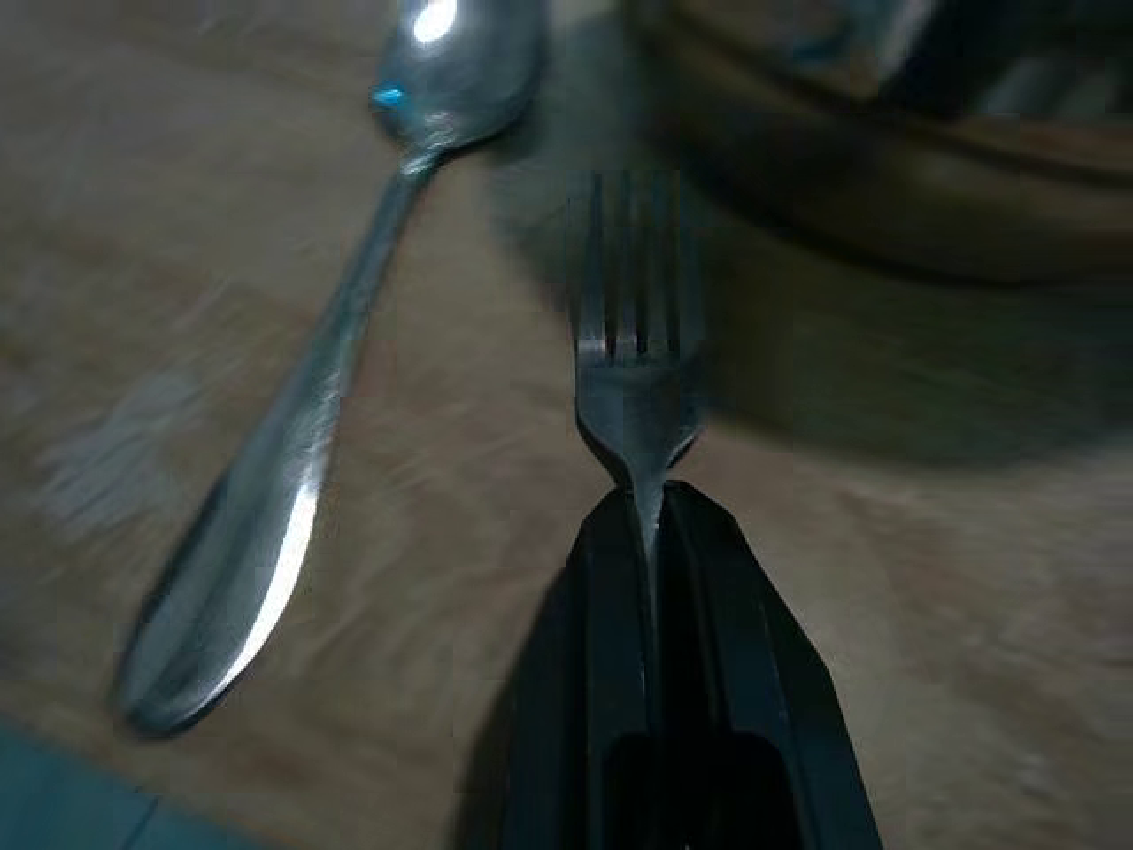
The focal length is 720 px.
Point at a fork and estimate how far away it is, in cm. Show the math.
Pixel: (639, 314)
Edges: (576, 404), (698, 404)
Apparent size = 698 - 576 = 122 px
True size: about 2.0 cm
Depth = focal length * true size / apparent size = 720 * 2.0 / 122 = 11.8 cm
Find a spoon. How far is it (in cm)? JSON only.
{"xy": [457, 71], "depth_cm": 14.4}
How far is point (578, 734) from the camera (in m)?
0.064
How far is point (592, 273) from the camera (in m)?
0.130
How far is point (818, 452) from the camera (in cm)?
11.0
